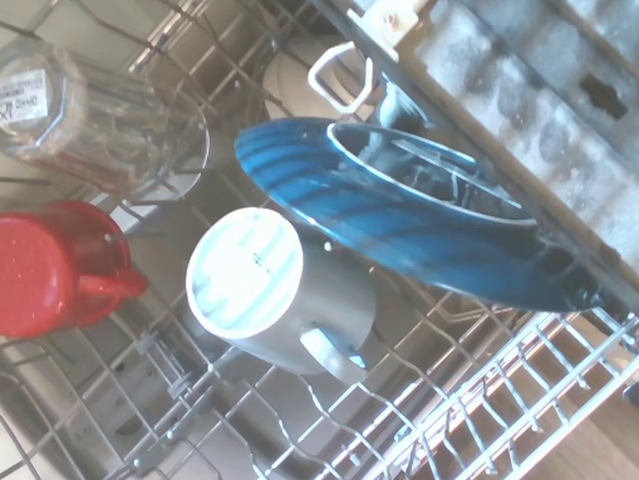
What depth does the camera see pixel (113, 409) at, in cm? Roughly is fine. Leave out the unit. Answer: 59
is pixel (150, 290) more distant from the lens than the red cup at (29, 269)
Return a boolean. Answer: true
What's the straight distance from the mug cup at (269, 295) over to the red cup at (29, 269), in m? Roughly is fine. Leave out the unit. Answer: 0.17
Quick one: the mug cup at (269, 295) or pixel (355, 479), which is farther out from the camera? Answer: pixel (355, 479)
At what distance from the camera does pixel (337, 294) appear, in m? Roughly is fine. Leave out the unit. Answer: 0.43
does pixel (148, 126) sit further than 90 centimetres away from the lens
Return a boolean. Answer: false
